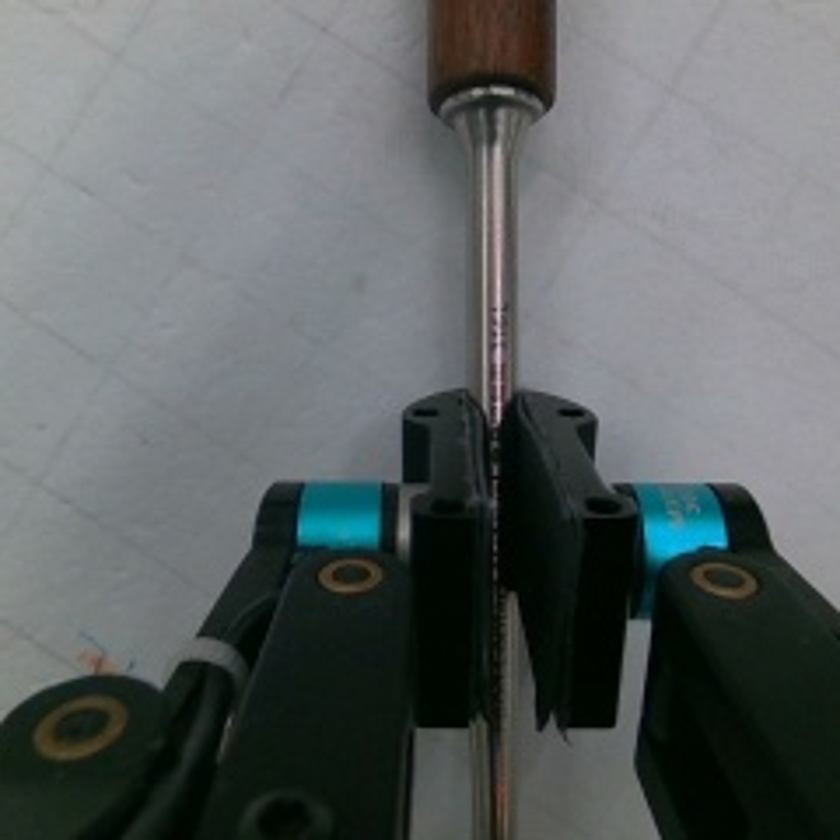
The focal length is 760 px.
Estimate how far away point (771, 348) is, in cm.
11.2
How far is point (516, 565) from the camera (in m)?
0.091
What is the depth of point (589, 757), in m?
0.106
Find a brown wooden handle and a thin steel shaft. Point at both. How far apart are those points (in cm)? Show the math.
Brown wooden handle: at (498, 47), depth ≈ 8.4 cm
Thin steel shaft: at (488, 113), depth ≈ 8.8 cm
Difference in the image plane ≈ 0.6 cm
Depth difference = 8.8 - 8.4 = 0.4 cm
Total distance = √(difference in the image plane² + depth difference²) = √(0.6² + 0.4²) = 0.7 cm
